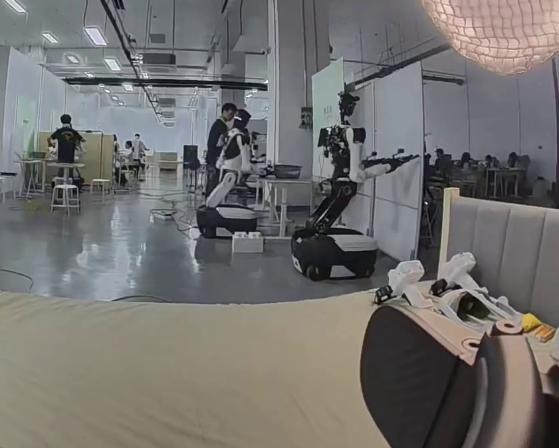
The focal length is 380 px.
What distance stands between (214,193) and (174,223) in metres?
1.027

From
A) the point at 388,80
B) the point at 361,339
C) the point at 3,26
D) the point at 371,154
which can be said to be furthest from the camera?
the point at 3,26

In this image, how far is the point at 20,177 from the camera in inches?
221.87

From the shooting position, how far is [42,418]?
1.879 ft

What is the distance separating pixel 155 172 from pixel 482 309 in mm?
6684

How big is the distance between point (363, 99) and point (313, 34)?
2796mm

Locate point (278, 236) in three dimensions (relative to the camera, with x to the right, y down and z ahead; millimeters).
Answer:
(-12, 147, 4392)

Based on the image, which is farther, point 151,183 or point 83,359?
point 151,183

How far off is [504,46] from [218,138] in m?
3.773

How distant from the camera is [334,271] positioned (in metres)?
3.114

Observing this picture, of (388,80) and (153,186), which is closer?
(388,80)

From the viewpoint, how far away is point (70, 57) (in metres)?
6.306

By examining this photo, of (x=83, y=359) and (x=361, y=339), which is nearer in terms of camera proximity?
(x=83, y=359)

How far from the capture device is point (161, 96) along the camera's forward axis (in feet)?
23.000

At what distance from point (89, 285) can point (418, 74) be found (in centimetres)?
310.4

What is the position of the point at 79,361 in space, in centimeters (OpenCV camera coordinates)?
(-45.2, 35.9, 79.9)

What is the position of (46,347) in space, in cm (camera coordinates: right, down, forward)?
(-56.4, 35.0, 82.0)

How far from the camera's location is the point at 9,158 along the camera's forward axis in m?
5.524

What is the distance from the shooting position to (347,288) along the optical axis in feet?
9.577

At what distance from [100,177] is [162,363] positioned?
20.825ft

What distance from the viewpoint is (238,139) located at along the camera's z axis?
13.977ft

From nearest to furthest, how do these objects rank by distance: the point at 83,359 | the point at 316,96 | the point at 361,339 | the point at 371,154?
the point at 83,359 < the point at 361,339 < the point at 371,154 < the point at 316,96

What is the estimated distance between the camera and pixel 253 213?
14.418 ft
